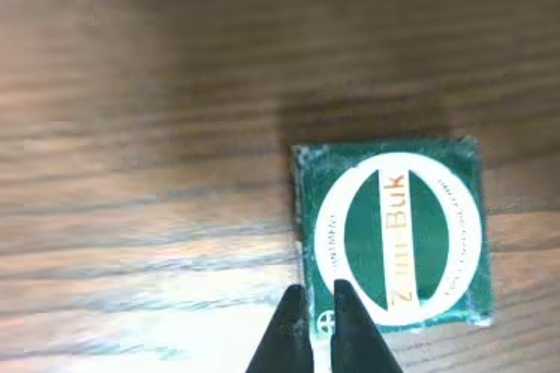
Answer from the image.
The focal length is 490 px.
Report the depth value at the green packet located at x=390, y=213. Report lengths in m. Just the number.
0.156
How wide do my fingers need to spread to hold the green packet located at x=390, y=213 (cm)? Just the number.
6.1
